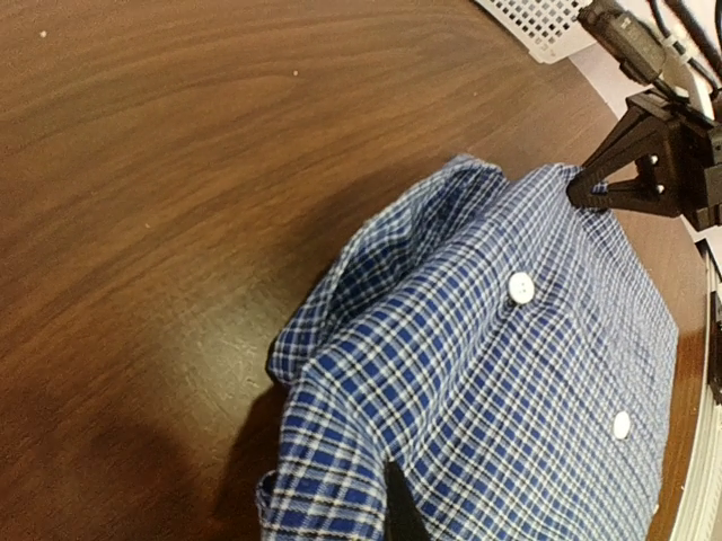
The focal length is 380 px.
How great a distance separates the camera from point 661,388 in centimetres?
20.7

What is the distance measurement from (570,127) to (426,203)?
275 mm

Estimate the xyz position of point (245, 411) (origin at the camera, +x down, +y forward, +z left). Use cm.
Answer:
(4.5, 12.3, 4.4)

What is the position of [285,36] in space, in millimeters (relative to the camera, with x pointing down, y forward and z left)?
(-151, 197, 52)

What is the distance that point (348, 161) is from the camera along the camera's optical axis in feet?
0.596

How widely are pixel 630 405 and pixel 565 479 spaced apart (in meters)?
0.080

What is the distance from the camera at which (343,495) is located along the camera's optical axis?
72 millimetres

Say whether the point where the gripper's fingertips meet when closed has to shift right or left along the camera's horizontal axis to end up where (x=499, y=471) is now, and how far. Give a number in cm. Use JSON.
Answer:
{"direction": "right", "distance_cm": 4.9}

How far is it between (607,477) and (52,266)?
268 millimetres

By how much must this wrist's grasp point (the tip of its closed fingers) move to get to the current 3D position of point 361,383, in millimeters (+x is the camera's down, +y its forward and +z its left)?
(-25, 9, 4)

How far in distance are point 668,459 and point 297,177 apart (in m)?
0.365

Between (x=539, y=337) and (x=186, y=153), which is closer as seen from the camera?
(x=186, y=153)

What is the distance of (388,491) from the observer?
7.6 centimetres

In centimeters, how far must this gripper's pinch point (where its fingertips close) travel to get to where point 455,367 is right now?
5.2

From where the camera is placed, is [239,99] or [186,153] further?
[239,99]

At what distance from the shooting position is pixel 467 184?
0.636ft

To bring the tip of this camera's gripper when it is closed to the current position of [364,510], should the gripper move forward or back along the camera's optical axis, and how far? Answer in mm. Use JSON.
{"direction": "back", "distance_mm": 20}

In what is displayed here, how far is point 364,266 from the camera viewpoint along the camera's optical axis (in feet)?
0.487

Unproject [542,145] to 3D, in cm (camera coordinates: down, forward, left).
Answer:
(-11.5, 28.5, -14.5)

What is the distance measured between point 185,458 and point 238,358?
0.040 m

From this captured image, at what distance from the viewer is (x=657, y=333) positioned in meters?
0.229

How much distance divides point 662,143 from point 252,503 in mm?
269

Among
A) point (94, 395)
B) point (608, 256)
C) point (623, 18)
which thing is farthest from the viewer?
point (608, 256)

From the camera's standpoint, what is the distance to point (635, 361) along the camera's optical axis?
20.3cm

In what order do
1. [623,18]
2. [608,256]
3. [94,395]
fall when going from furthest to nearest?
[608,256] > [623,18] > [94,395]

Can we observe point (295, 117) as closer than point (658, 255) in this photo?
Yes

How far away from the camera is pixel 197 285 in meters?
0.130
